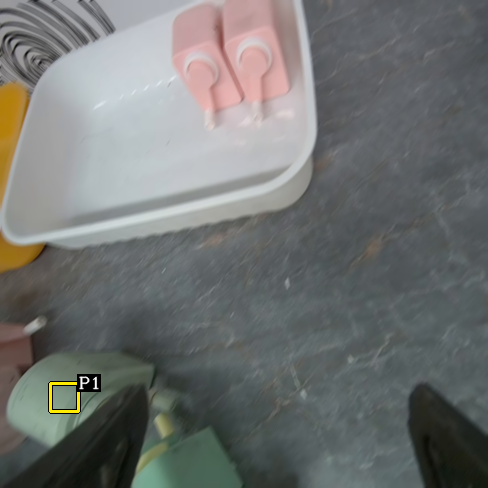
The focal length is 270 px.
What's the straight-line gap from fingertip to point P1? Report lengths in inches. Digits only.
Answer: 7.5
